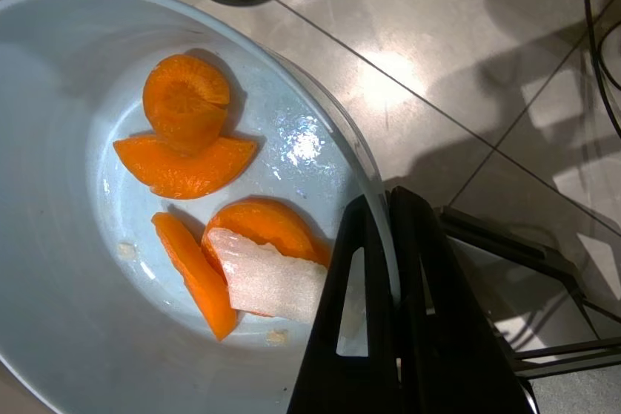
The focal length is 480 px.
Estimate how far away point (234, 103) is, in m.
0.12
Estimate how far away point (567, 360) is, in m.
0.39
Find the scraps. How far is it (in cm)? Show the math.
Position in the image: (198, 179)
Edges: (124, 166), (246, 168)
Span in pixels = √((246 − 124)² + (168 − 166)²) = 122 px
Physical span ≈ 3.4 cm
Distance from the camera = focal length × physical span ÷ span in pixels = 480 × 3.4 ÷ 122 = 13.4 cm
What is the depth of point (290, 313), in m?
0.13
